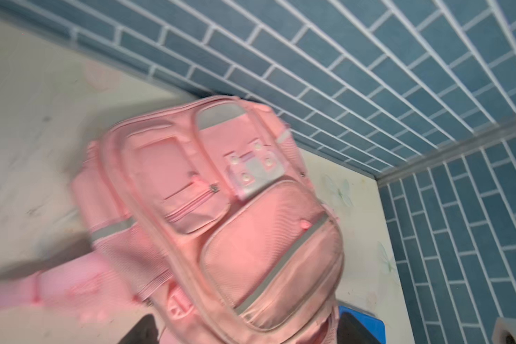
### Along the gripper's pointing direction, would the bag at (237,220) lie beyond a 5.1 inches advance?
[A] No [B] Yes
B

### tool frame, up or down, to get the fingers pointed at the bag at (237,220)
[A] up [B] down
B

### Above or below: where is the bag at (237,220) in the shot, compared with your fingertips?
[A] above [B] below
A

